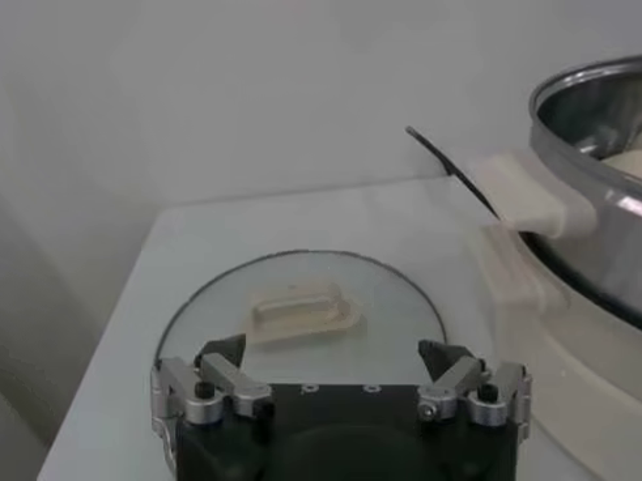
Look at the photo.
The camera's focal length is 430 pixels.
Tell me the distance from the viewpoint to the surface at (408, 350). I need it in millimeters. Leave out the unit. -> 398
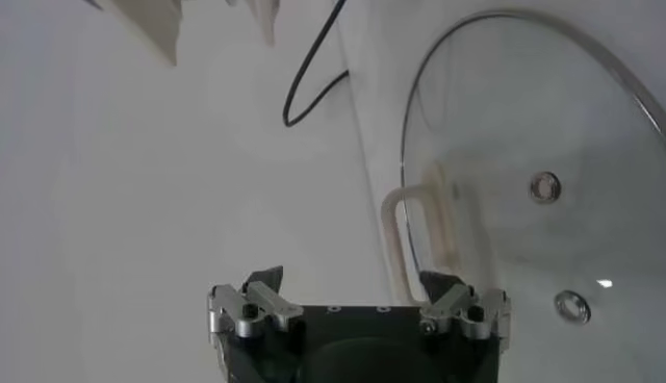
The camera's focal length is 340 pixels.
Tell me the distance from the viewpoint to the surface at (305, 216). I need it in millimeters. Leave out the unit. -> 519
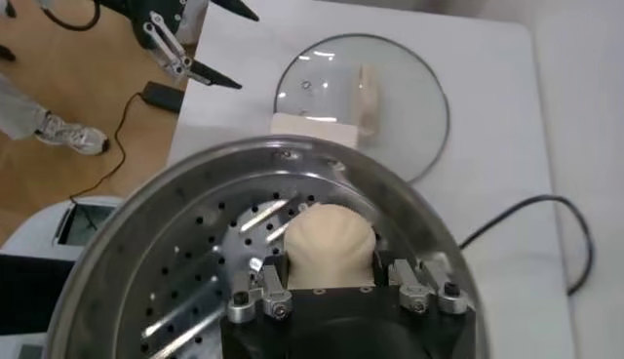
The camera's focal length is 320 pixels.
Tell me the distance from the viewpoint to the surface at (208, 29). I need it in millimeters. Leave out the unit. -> 562
